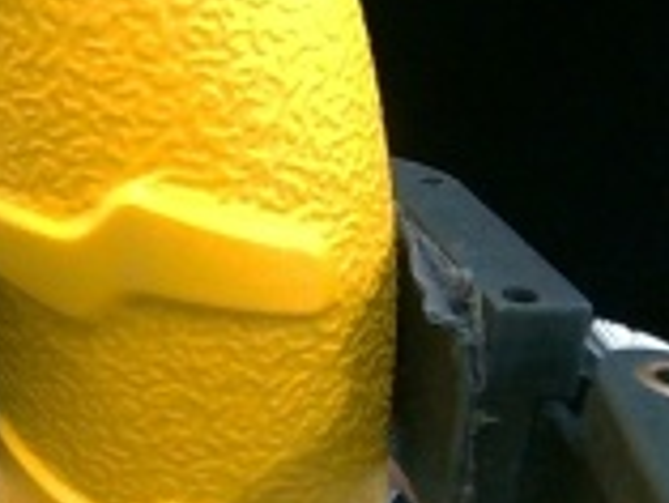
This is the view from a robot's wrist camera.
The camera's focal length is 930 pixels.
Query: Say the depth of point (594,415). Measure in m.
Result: 0.08 m
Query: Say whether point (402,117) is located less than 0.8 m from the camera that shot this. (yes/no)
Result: No
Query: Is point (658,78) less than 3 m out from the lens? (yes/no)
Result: Yes
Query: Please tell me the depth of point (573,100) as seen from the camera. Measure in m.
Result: 1.37 m
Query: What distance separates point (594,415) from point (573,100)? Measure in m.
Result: 1.34 m
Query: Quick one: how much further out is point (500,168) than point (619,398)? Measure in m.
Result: 1.36 m
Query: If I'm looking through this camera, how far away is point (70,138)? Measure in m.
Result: 0.07 m
